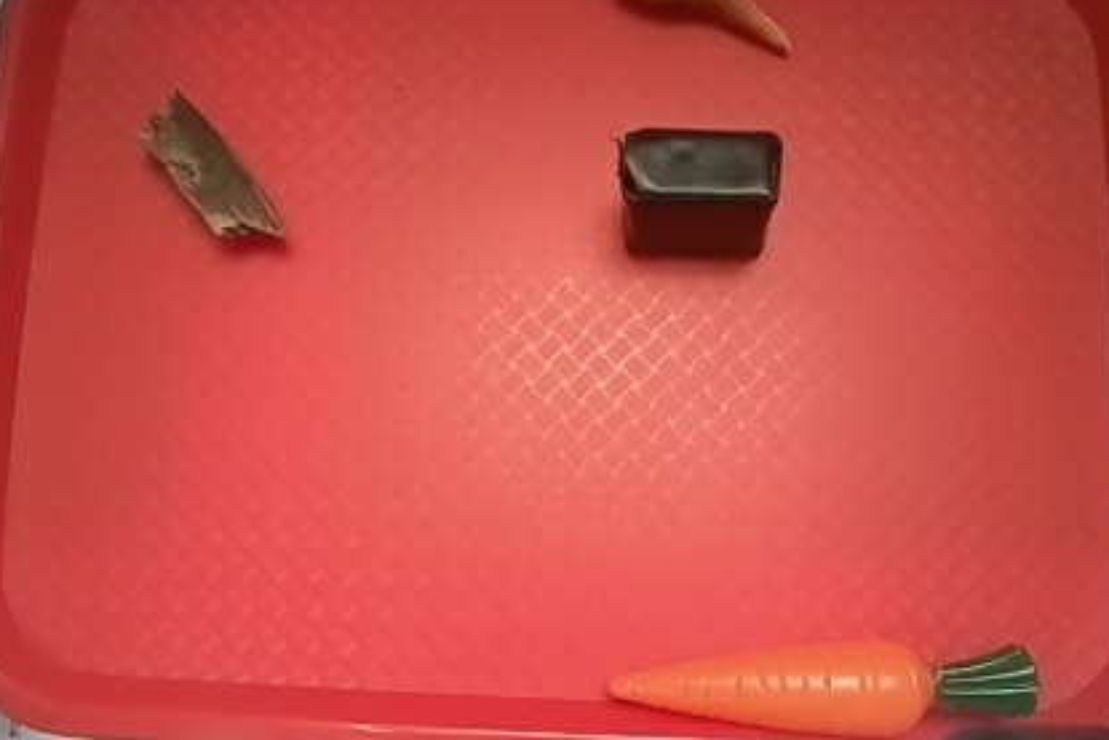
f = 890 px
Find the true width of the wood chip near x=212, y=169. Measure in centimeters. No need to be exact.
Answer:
I'd say 2cm.
